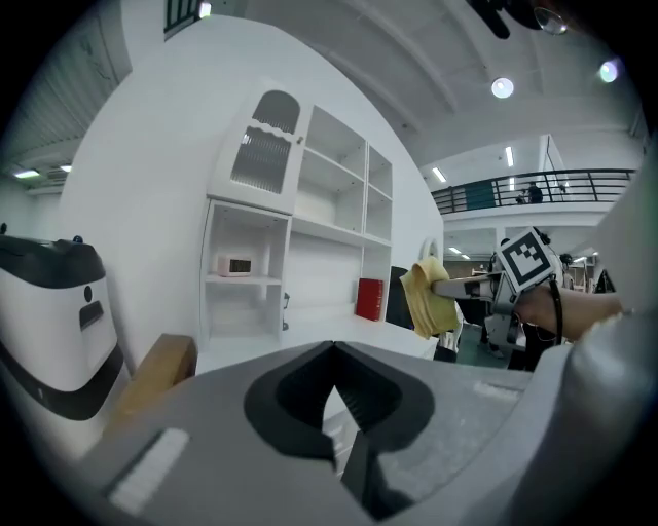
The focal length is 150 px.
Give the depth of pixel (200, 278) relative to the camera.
37.9 cm
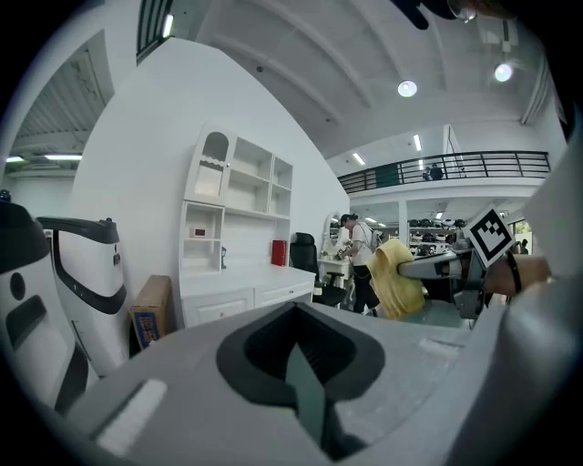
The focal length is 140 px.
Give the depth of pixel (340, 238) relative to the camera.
249.4 cm
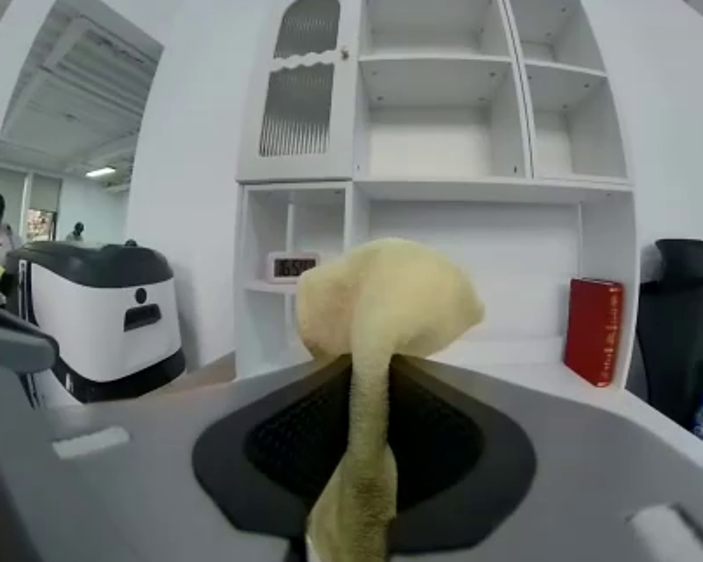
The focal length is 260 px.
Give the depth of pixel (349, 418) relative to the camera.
11.0 cm
